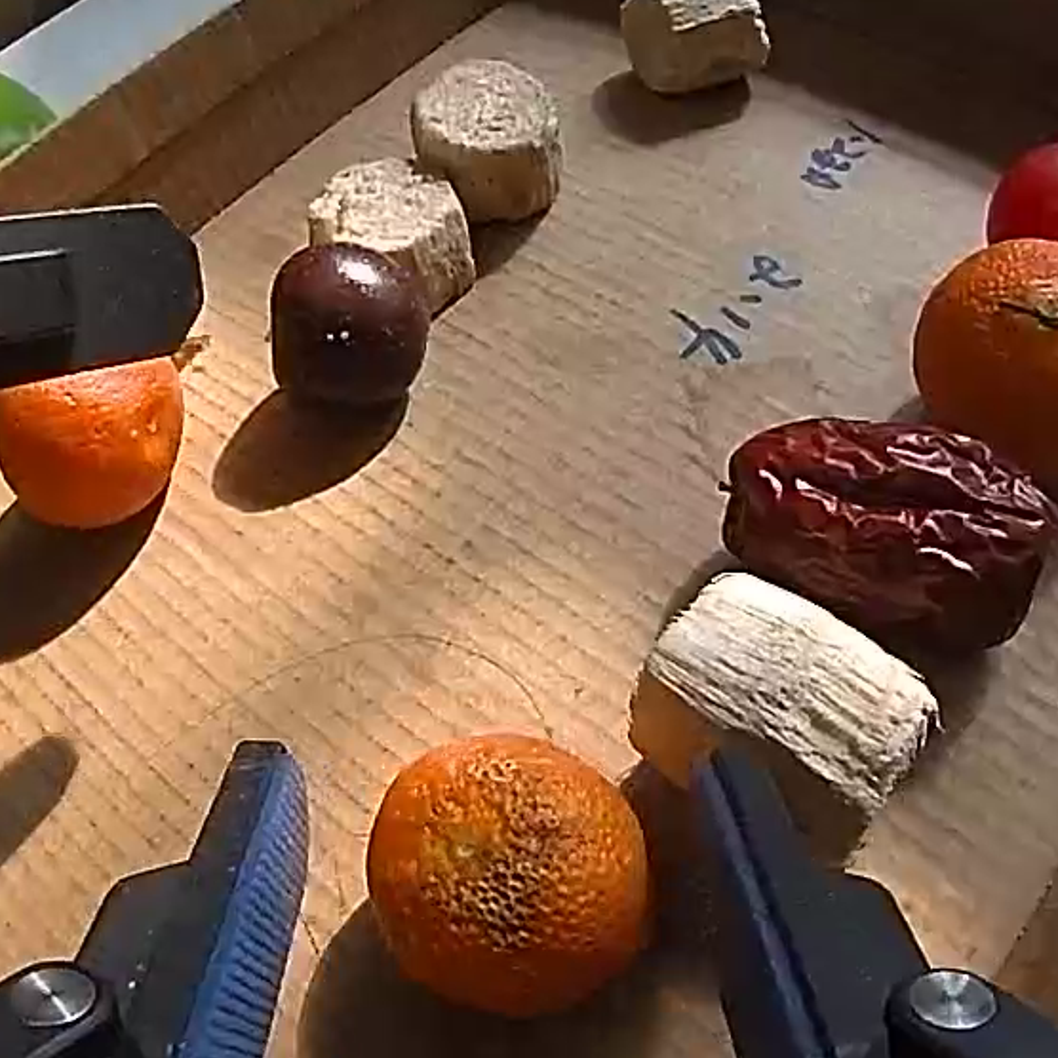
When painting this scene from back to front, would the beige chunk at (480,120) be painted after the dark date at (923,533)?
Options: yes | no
no

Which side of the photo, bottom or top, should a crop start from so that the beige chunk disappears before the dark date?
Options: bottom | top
top

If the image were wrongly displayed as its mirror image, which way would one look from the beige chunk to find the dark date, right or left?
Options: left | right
left

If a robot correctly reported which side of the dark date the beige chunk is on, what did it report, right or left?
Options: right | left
left

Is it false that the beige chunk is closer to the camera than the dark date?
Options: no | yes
yes

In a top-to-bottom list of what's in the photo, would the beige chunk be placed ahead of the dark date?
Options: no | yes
yes

